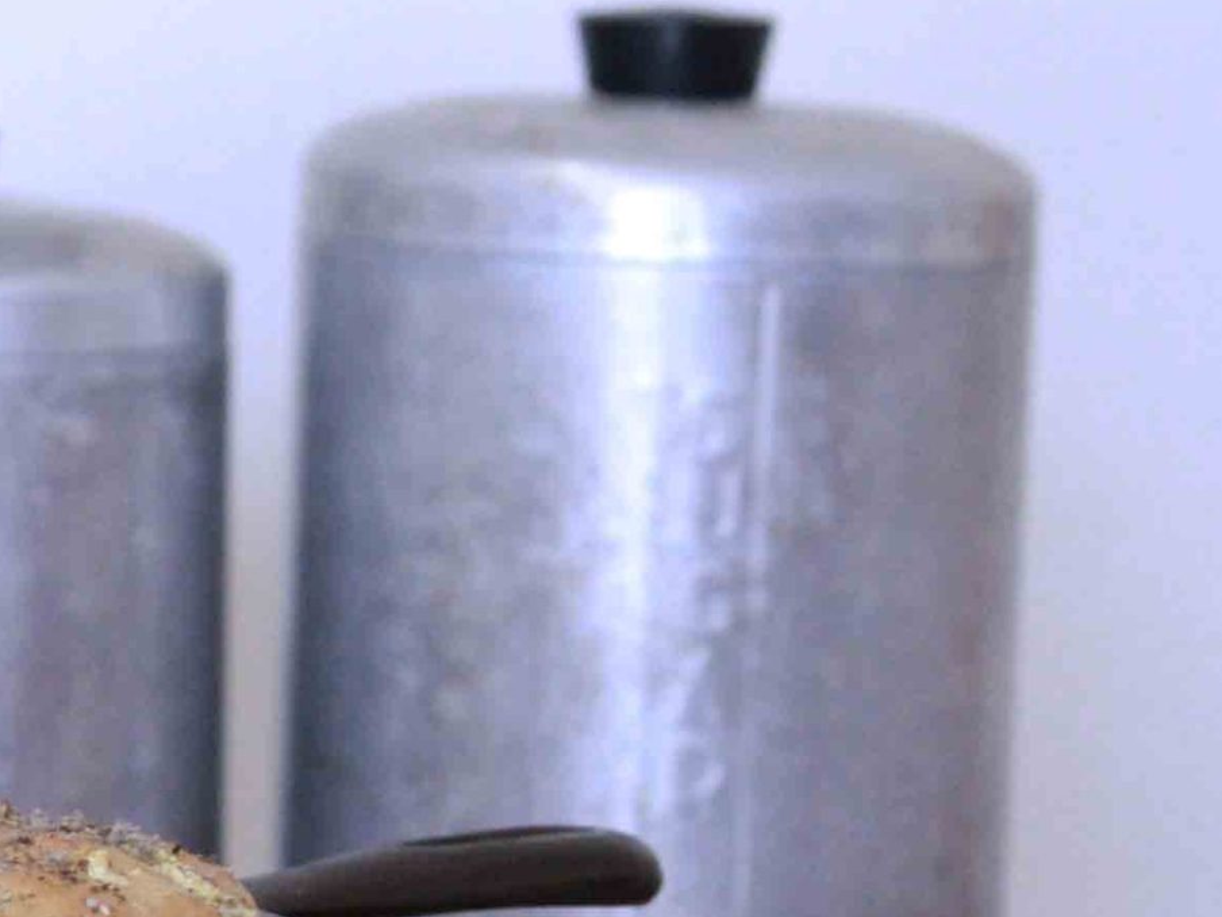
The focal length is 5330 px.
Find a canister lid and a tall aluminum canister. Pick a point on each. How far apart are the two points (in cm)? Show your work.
Canister lid: pixel (668, 168), depth: about 113.7 cm
Tall aluminum canister: pixel (671, 533), depth: about 114.6 cm
Gap in the image plane: about 7.8 cm
Depth gap = 114.6 - 113.7 = 0.9 cm
Total distance = sqrt(gap in the image plane^2 + depth gap^2) = sqrt(7.8^2 + 0.9^2) = 7.9 cm
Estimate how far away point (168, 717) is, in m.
1.19
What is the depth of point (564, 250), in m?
1.14
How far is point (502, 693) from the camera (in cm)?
116.2
